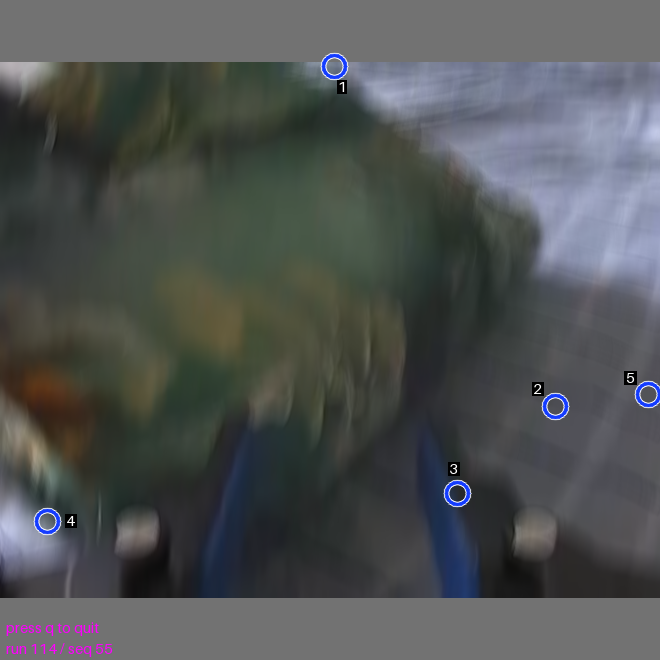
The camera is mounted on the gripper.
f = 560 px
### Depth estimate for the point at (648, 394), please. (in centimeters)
28.1 cm.

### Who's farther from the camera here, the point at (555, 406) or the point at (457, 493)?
The point at (555, 406).

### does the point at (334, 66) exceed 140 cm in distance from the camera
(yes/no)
No.

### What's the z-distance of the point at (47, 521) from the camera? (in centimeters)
24.5 cm.

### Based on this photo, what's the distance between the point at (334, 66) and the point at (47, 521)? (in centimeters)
83.9 cm.

